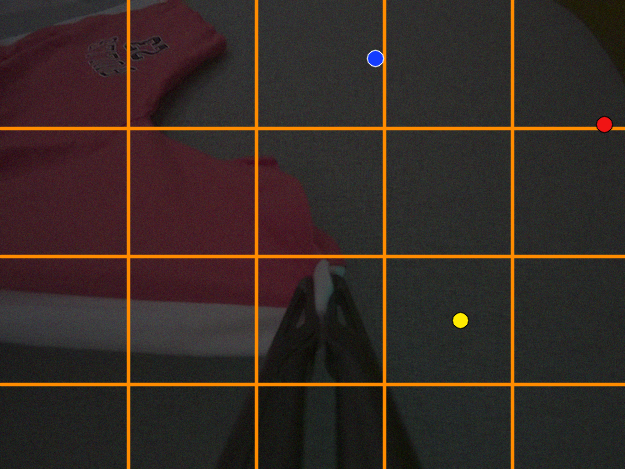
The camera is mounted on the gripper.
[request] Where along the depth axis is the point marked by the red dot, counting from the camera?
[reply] ~10 in.
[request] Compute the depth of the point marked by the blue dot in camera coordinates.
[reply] ~11 in.
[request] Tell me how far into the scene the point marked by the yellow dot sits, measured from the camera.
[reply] ~7 in.
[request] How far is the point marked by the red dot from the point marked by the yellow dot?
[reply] ~8 in.
